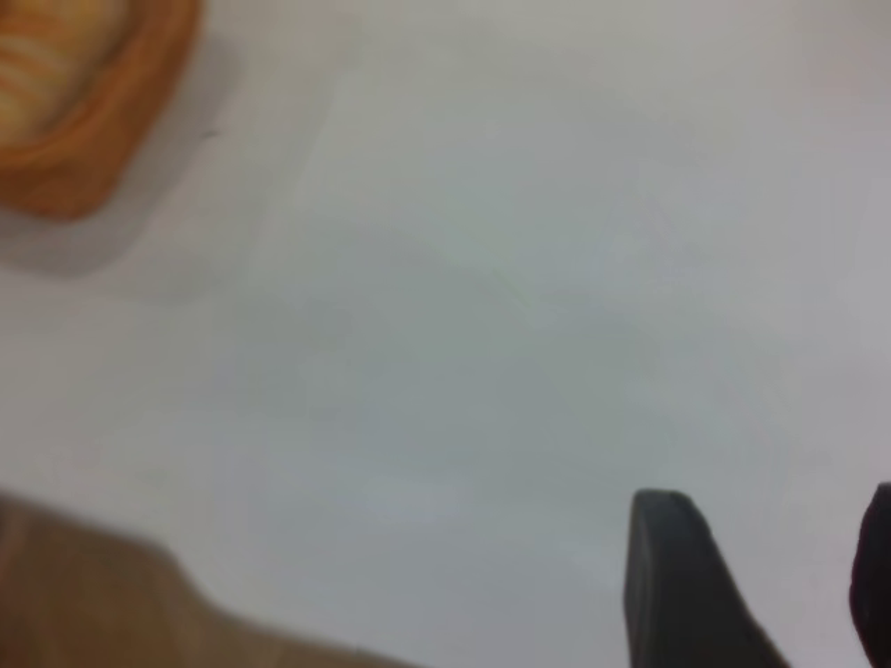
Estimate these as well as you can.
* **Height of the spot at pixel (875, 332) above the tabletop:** 0.0 cm
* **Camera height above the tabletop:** 42.2 cm
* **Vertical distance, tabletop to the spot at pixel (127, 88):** 8.2 cm
